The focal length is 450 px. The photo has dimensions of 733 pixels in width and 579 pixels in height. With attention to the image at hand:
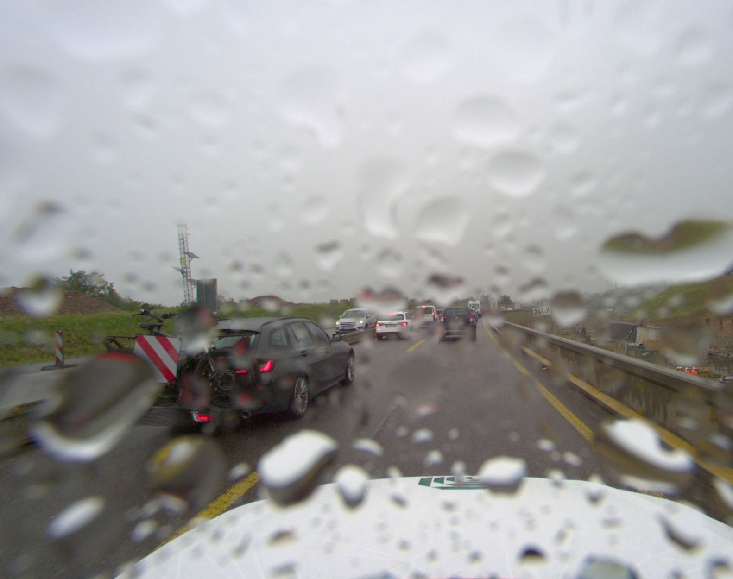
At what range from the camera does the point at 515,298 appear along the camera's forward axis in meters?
13.7

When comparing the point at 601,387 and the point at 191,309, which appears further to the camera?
the point at 601,387

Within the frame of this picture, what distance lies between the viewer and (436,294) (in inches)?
797

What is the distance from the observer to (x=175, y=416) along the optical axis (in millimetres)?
4957

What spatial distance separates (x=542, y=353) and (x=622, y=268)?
4.49m

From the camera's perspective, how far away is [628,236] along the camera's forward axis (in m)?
11.9

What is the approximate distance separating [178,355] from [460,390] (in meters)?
4.71

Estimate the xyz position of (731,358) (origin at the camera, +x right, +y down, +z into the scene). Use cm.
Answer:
(5217, 962, 5552)

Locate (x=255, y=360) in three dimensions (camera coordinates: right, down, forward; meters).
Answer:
(-1.20, 0.80, 5.45)

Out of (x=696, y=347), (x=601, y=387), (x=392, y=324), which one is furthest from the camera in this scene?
(x=696, y=347)

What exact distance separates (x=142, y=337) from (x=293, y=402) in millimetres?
1689

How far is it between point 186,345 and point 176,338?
15 centimetres

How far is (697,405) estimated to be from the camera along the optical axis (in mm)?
3391

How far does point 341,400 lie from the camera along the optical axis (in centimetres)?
765

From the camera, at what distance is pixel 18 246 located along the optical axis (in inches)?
189

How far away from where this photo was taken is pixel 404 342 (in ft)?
72.6

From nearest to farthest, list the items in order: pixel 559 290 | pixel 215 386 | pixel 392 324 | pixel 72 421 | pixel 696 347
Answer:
pixel 215 386 < pixel 72 421 < pixel 559 290 < pixel 392 324 < pixel 696 347

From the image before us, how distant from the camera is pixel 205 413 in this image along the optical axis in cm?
497

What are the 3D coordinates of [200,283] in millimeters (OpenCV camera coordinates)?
(-1703, -59, 5237)

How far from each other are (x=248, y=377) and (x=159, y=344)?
956 millimetres

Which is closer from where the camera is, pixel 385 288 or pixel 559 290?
pixel 559 290

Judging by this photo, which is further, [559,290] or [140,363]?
[559,290]

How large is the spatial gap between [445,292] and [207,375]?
16032 millimetres
